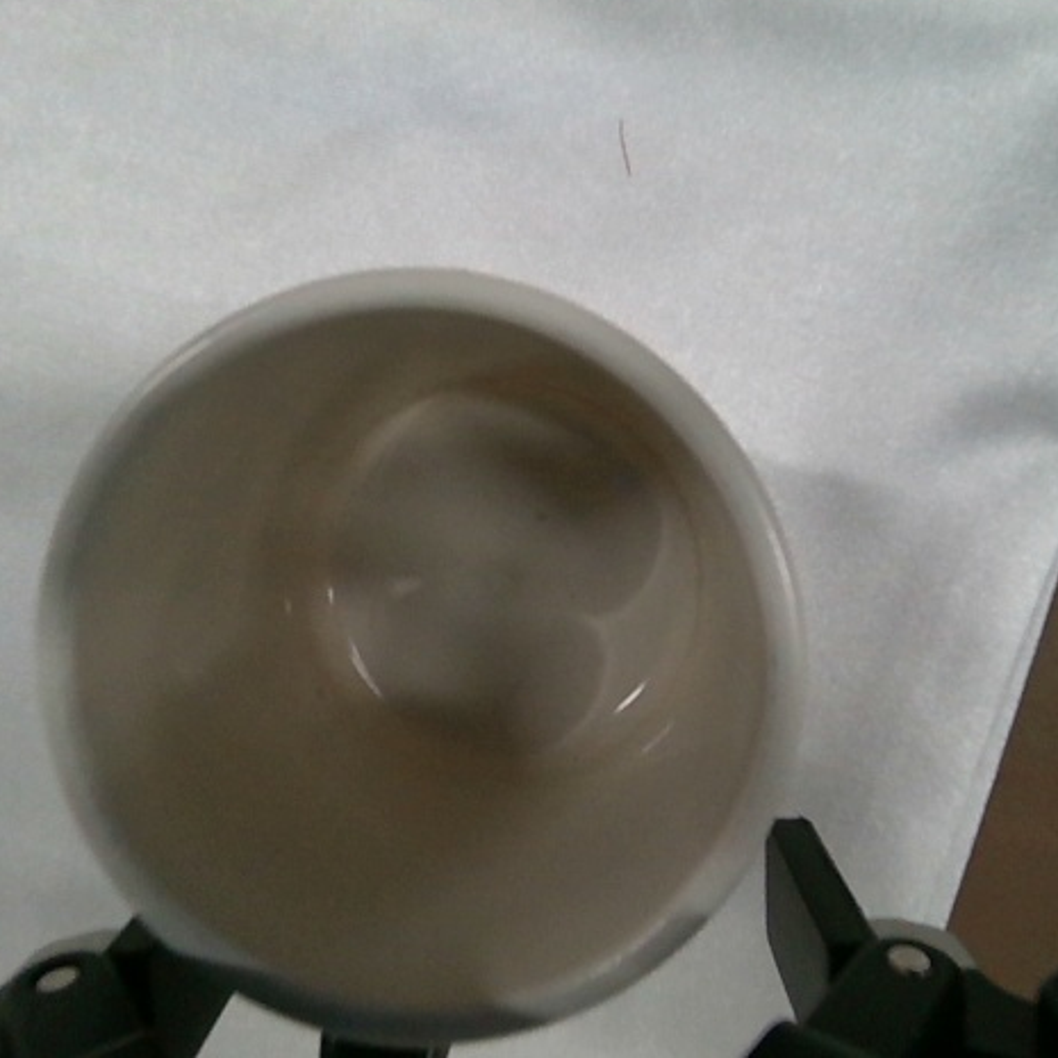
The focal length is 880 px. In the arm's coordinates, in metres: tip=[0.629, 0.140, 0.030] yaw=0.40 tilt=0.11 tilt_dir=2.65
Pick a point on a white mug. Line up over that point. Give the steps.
White mug: pixel (422, 658)
Where the gripper would land: (513, 836)
Error right in the image ≈ -0.022 m
Error up in the image ≈ 0.029 m
Image right, in the arm's axes = (cos(yaw), sin(yaw)) = (cos(0.40), sin(0.40)) = (0.921, 0.389)
Image up, in the arm's axes = (-sin(yaw), cos(yaw)) = (-0.389, 0.921)
Move = error right × image right + error up × image up = -0.022 × (0.921, 0.389) + 0.029 × (-0.389, 0.921) = (-0.032, 0.018) m
Target = tip + move = (0.629, 0.140) + (-0.032, 0.018) = (0.597, 0.158) m
Distance to move = √((-0.032)² + 0.018²) = 0.037 m
Lined up before the move (within 0.02 m)? 0.037 ≥ 0.02, so no
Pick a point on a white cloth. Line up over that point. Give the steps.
White cloth: pixel (888, 217)
Where the gripper would land: (513, 836)
Error right in the image ≈ 0.075 m
Error up in the image ≈ 0.119 m
Image right, in the arm's axes = (cos(yaw), sin(yaw)) = (cos(0.40), sin(0.40)) = (0.921, 0.389)
Image up, in the arm's axes = (-sin(yaw), cos(yaw)) = (-0.389, 0.921)
Move = error right × image right + error up × image up = 0.075 × (0.921, 0.389) + 0.119 × (-0.389, 0.921) = (0.023, 0.139) m
Target = tip + move = (0.629, 0.140) + (0.023, 0.139) = (0.652, 0.279) m
Distance to move = √(0.023² + 0.139²) = 0.141 m
Lined up before the move (within 0.02 m)? 0.141 ≥ 0.02, so no
